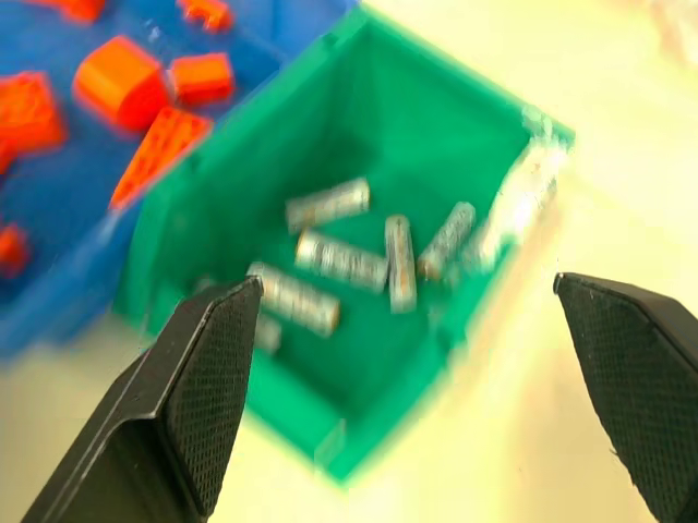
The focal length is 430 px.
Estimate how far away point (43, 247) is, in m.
0.197
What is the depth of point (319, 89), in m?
0.208
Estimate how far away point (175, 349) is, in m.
0.065
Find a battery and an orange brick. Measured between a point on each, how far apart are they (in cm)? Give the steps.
Battery: pixel (347, 198), depth ≈ 24.1 cm
Orange brick: pixel (202, 78), depth ≈ 24.4 cm
Gap across the image ≈ 10.8 cm
Depth gap = 24.4 - 24.1 = 0.3 cm
Total distance = √(gap across the image² + depth gap²) = √(10.8² + 0.3²) = 10.8 cm
